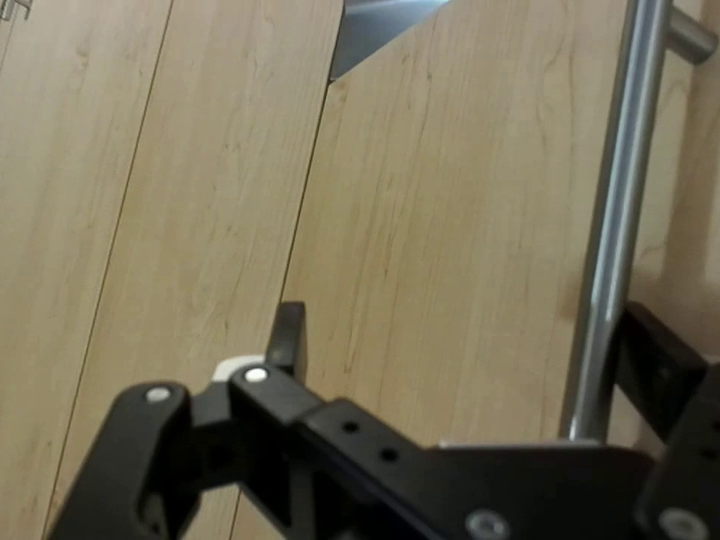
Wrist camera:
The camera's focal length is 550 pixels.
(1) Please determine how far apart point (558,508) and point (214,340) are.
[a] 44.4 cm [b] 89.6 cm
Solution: [a] 44.4 cm
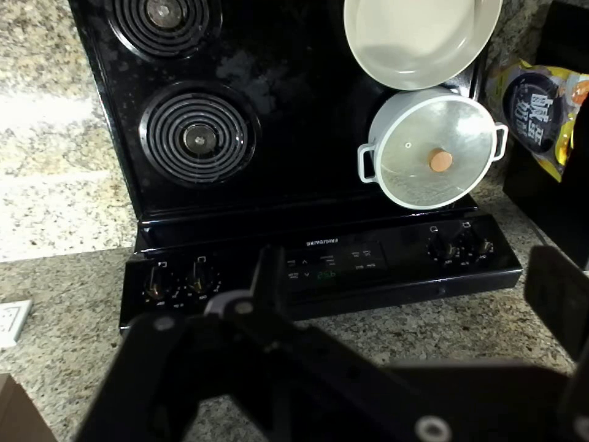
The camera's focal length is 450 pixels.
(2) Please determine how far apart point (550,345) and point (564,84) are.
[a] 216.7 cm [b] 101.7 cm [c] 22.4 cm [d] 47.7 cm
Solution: [d] 47.7 cm
